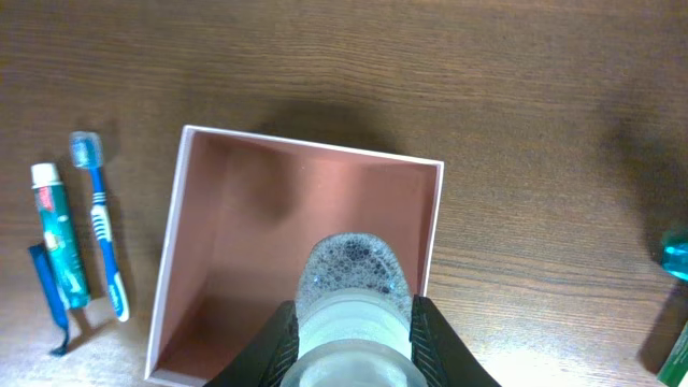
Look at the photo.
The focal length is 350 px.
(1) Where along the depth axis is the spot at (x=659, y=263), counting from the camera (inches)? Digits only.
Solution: 12.8
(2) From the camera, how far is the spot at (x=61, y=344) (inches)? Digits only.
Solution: 13.7
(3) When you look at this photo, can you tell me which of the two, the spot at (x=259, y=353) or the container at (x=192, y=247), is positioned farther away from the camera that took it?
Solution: container at (x=192, y=247)
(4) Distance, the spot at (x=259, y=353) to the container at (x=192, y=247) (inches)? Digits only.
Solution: 10.0
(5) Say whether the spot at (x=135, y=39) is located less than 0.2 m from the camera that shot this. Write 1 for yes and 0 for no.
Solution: 0
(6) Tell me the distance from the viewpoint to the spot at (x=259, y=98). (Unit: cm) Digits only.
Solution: 35.0
